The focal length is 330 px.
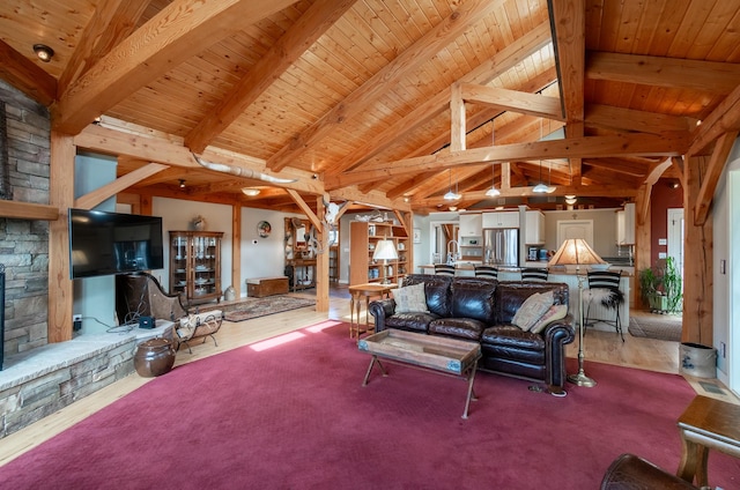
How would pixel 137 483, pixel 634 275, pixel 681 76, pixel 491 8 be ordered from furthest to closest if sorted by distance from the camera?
pixel 634 275 > pixel 491 8 > pixel 681 76 > pixel 137 483

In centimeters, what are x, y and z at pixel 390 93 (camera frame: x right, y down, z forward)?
(29, -220, 484)

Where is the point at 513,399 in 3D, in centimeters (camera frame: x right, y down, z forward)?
(128, 137, 297)

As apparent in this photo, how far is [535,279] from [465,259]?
4.08m

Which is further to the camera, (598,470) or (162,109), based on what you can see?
(162,109)

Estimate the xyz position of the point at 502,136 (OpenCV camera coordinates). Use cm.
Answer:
(271, -221, 684)

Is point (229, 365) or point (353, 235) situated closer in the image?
point (229, 365)

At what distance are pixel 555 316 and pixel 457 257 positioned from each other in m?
6.69

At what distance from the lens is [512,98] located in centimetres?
436

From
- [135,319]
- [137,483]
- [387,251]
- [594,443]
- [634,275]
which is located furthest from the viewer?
[634,275]

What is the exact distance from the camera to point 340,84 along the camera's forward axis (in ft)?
14.5

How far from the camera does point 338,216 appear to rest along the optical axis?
687 cm

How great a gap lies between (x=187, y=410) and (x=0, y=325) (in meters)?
1.49

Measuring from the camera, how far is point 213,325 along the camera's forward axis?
4.36 metres

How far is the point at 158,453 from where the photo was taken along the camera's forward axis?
7.19 feet

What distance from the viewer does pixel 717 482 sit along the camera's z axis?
1920mm

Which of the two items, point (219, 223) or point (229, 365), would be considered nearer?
point (229, 365)

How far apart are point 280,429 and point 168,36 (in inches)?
109

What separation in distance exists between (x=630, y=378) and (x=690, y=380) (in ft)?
1.88

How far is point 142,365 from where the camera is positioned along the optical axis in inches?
133

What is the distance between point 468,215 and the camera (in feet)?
31.4

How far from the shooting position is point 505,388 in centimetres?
319

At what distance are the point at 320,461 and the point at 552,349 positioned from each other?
2297mm
